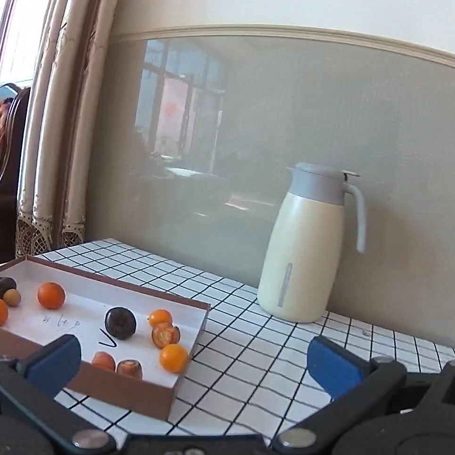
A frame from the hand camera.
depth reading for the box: 43.9 centimeters
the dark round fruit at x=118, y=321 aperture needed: 4.3 centimeters
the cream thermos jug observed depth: 56.5 centimeters
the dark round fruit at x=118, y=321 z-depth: 45.6 centimeters
